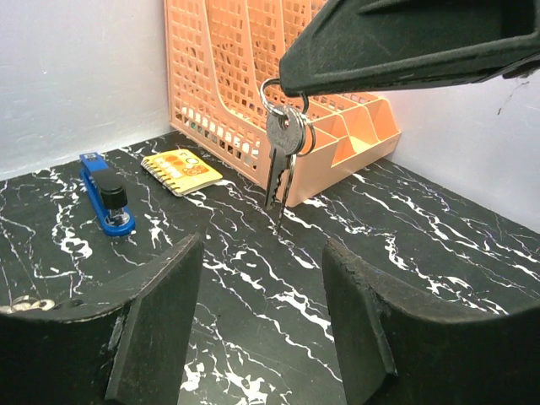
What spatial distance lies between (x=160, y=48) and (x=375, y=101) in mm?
405

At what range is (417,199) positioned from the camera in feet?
1.792

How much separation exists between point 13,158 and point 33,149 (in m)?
0.027

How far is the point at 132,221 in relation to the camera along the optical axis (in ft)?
1.332

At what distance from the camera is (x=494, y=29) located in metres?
0.104

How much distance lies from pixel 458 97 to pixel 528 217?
23.5cm

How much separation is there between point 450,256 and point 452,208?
0.414ft

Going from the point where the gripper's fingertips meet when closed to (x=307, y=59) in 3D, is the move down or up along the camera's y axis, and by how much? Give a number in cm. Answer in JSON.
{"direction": "up", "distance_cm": 7.2}

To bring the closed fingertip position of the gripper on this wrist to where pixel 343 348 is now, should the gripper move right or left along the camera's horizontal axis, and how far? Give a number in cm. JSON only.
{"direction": "right", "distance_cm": 2.7}

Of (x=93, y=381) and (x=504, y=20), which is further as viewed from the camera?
(x=504, y=20)

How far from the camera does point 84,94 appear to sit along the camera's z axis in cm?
49.1

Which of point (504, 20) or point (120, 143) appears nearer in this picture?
point (504, 20)

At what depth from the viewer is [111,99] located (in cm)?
52.6

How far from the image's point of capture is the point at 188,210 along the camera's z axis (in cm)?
44.8

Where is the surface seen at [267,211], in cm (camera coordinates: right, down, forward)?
(0.5, 0.9, 46.8)

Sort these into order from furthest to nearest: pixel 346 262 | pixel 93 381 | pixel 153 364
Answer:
pixel 346 262, pixel 153 364, pixel 93 381

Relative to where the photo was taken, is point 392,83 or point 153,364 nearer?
point 153,364

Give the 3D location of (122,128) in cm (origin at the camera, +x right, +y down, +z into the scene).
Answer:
(-24.1, -13.0, 56.2)

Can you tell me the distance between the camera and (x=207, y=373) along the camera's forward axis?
0.926 feet

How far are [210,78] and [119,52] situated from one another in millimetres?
144

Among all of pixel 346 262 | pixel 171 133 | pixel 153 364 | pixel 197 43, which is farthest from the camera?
pixel 171 133

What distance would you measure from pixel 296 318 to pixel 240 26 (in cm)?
45.9

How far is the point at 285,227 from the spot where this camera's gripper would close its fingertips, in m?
0.299

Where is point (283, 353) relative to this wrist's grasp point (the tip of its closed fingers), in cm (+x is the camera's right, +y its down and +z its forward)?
(2.0, 11.8, 15.6)

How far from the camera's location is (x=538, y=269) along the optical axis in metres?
0.447

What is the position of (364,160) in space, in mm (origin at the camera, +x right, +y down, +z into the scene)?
(181, -79, 594)

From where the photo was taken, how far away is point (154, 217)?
42.8 centimetres
